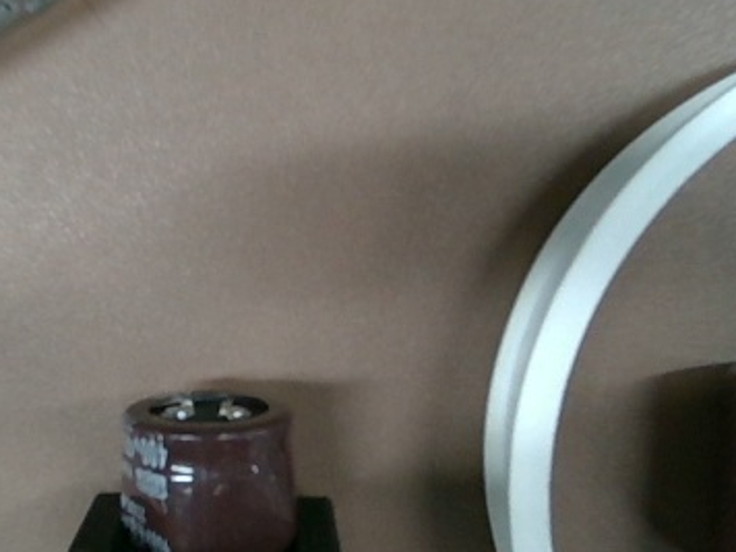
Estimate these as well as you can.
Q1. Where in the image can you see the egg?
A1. Not in frame.

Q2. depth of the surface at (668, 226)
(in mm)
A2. 164

